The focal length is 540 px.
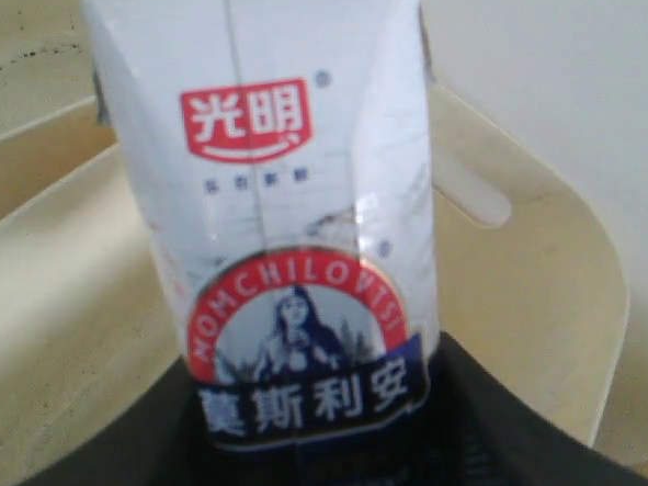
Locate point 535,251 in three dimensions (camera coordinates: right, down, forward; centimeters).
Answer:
(10.0, 0.4, 25.8)

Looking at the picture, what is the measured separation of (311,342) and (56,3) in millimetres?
371

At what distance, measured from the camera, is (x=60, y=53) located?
367 millimetres

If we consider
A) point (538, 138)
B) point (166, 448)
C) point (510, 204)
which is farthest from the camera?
point (510, 204)

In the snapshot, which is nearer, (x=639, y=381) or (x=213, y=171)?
(x=213, y=171)

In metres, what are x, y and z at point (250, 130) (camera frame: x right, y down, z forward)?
(-0.010, -0.015, 0.071)

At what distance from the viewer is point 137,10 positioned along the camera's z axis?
0.07 metres

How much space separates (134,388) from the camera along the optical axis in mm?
275

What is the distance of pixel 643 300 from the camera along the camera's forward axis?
255 millimetres

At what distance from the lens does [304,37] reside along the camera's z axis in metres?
0.07

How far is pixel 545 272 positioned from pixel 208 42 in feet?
0.72

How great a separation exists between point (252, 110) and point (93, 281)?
0.18 metres

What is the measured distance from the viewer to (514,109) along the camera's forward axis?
0.24 metres

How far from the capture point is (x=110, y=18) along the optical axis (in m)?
0.07

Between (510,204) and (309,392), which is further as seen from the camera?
(510,204)

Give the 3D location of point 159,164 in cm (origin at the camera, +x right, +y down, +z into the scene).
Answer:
(-2.2, -1.1, 7.2)

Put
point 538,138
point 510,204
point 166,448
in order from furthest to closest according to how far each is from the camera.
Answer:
1. point 510,204
2. point 538,138
3. point 166,448

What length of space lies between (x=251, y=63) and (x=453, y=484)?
5.8 cm

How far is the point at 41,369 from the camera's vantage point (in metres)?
0.25

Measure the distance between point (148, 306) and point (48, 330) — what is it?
2.74 inches

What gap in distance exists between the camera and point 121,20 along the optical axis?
6.8 centimetres

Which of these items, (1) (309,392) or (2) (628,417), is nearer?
(1) (309,392)
